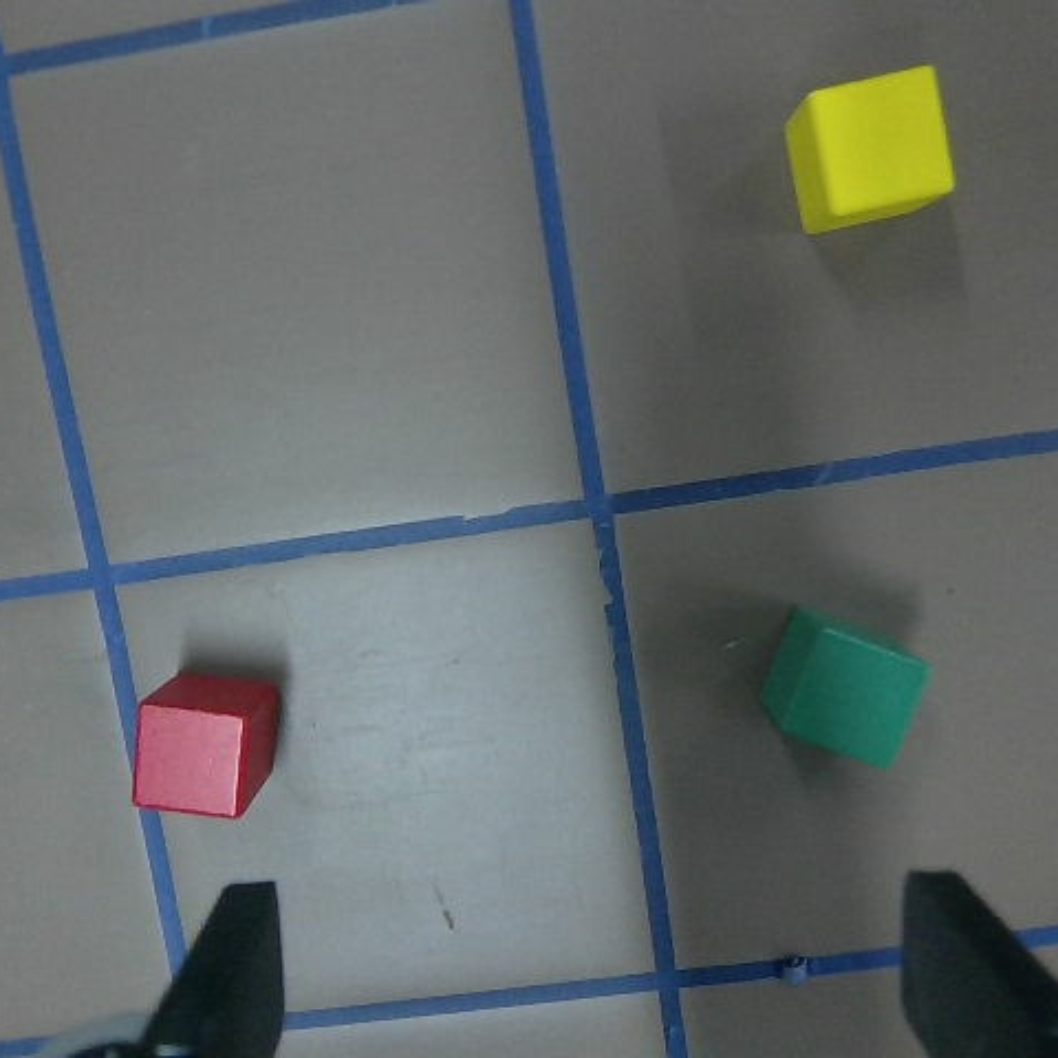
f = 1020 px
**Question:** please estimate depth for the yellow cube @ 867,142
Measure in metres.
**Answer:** Approximately 0.402 m.

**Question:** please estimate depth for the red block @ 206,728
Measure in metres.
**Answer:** Approximately 0.445 m.

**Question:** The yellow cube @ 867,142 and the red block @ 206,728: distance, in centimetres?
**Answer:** I get 36.5 cm.

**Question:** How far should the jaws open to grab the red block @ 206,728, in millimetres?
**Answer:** I'd estimate 64 mm.

